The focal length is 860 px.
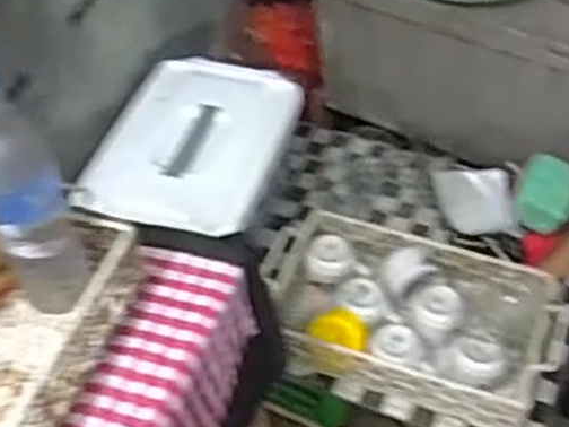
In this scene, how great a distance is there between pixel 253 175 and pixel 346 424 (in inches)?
18.70

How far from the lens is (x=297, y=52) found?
161.7 cm

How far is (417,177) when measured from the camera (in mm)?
1417

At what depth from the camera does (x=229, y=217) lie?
1162mm

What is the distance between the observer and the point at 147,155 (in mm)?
1239

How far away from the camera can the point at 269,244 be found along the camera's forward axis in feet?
4.283

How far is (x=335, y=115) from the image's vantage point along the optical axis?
1673mm

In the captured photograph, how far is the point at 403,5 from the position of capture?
1.347m

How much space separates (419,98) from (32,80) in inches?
24.82

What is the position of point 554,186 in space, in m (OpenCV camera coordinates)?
(0.400, -0.039, 1.283)

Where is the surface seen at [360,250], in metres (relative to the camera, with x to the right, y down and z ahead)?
(0.119, 0.057, 1.352)

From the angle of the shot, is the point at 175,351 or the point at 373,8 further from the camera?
the point at 373,8

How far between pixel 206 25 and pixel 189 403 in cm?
90.7

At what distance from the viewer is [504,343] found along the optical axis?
1.175 m

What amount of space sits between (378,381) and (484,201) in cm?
31.5

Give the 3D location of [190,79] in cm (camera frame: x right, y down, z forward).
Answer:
(-14.8, -21.0, 135.7)

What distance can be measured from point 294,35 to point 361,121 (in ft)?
0.667

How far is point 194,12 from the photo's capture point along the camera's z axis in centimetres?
153.0

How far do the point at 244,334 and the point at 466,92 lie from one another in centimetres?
60.0
